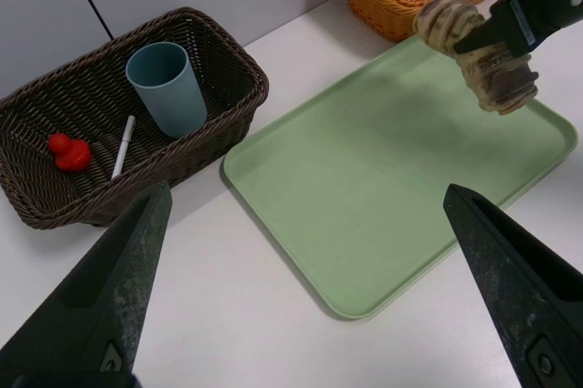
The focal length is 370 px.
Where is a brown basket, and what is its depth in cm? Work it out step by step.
Location: (230, 122)
Endpoints: (4, 193), (243, 49)
Span in pixels = √((243 − 4)² + (193 − 49)²) = 279 px
Real span ≈ 30.2 cm
Distance = focal length × real span / span in pixels = 370 × 30.2 / 279 = 40.1 cm
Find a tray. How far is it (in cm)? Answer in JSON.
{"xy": [372, 188], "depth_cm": 44.7}
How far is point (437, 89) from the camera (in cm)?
50.6
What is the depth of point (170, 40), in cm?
48.5
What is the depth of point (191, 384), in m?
0.371
